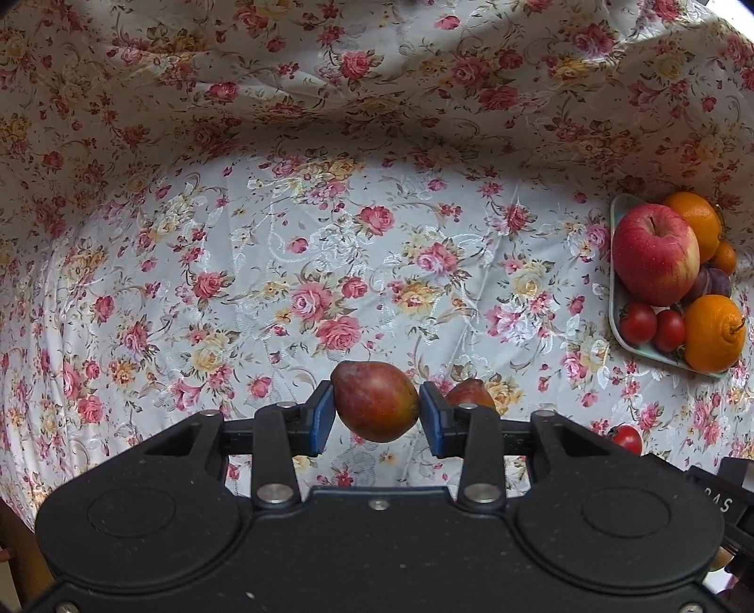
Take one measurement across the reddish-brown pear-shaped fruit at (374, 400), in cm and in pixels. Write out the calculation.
Real size ≈ 3.2 cm
Endpoints: (374, 442), (375, 361)
Size in pixels = sqrt((375 - 374)^2 + (442 - 361)^2) = 81 px
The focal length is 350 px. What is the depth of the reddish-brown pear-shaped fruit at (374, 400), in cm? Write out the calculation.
Distance from the camera = focal length * real size / size in pixels = 350 * 3.2 / 81 = 13.8 cm
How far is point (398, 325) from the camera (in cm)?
23.2
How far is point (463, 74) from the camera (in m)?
0.196
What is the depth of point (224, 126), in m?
0.265
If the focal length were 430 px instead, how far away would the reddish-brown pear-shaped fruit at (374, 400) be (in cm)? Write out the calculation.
Distance from the camera = focal length * real size / size in pixels = 430 * 3.2 / 81 = 17.0 cm
